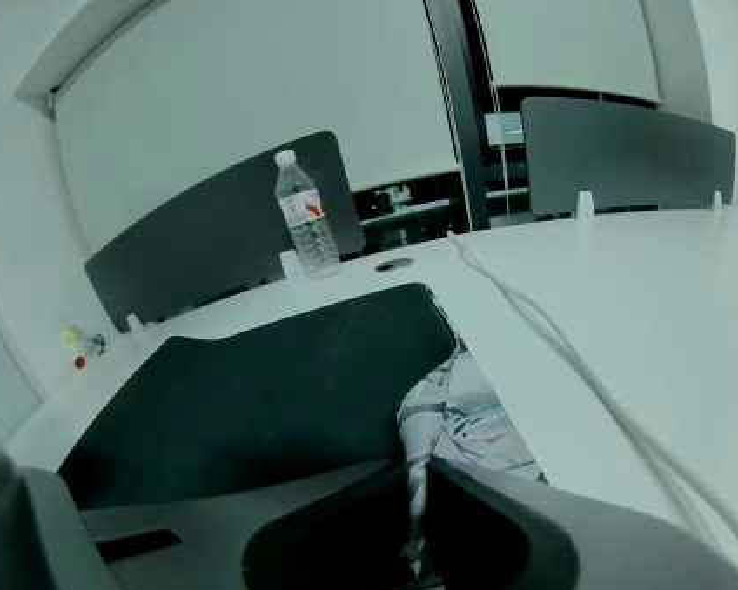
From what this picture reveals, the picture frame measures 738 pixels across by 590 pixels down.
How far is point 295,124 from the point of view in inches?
24.03

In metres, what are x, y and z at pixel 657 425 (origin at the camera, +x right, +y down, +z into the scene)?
(0.142, 0.063, 0.074)

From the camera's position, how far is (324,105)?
591mm

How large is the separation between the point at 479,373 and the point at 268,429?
0.149m

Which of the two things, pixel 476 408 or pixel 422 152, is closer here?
pixel 476 408

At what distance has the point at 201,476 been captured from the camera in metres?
0.146

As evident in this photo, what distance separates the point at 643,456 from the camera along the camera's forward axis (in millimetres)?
66

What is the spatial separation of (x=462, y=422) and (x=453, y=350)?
0.068 m

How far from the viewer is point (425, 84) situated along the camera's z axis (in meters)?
0.561

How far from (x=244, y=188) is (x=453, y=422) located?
1.793 feet

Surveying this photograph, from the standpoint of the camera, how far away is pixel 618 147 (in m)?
0.381

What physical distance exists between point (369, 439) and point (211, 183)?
0.571m

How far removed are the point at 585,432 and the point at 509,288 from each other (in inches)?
6.95

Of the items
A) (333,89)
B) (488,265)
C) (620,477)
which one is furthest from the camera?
(333,89)

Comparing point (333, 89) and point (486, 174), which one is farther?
point (486, 174)

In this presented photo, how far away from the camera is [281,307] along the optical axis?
408mm

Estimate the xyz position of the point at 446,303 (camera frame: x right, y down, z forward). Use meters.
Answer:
(0.079, 0.008, 0.263)

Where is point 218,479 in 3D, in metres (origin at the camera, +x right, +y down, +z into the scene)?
(-0.103, 0.114, 0.140)

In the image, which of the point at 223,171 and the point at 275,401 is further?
the point at 223,171

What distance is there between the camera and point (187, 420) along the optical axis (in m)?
0.202

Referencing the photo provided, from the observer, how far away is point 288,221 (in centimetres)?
45.2

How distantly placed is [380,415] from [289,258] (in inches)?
18.00

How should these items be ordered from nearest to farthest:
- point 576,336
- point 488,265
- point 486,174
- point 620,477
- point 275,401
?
point 620,477 < point 576,336 < point 275,401 < point 488,265 < point 486,174
